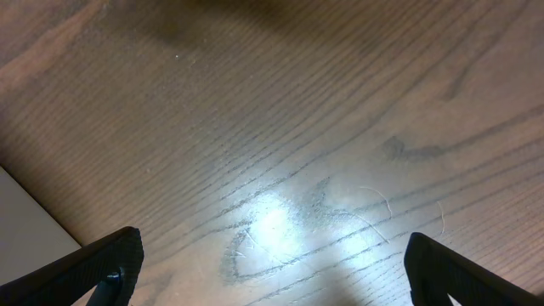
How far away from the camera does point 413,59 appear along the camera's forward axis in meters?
0.186

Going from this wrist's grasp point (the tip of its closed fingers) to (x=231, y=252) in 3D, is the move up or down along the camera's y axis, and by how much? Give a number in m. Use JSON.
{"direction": "down", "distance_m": 0.051}

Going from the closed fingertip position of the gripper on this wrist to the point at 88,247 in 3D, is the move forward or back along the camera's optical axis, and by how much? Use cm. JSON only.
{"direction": "back", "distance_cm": 2.0}

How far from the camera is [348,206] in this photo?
21.9 centimetres

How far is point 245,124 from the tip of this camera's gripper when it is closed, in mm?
121

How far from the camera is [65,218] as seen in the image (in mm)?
226

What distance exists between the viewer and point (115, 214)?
22.4cm

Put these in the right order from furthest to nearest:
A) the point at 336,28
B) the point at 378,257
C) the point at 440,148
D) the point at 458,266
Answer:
the point at 378,257
the point at 440,148
the point at 336,28
the point at 458,266

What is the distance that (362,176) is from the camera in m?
0.211

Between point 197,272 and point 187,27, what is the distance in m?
0.196

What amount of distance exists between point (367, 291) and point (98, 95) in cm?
27.1

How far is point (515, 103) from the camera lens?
19.3 centimetres

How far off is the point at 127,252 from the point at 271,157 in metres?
0.132

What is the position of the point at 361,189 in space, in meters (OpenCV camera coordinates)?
(0.072, 0.030, 0.214)

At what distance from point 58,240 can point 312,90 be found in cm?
23.0

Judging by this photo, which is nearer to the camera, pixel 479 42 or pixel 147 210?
pixel 479 42

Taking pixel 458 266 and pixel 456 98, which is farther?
pixel 456 98

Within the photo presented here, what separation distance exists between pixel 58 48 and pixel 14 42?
0.029m

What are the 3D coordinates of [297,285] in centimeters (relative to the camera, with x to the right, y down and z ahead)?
(2.5, 11.7, 24.2)

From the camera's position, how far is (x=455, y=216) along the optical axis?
220 millimetres

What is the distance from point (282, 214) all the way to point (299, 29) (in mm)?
138

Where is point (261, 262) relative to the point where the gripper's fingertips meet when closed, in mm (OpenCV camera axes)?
(-7, 60, 141)

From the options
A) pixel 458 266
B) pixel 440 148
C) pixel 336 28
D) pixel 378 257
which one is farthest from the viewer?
pixel 378 257

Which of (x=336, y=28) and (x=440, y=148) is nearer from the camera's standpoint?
(x=336, y=28)

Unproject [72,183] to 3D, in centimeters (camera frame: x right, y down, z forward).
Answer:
(-15.6, 2.5, 21.7)

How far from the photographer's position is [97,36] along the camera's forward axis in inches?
7.26

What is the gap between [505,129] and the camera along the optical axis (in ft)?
0.651
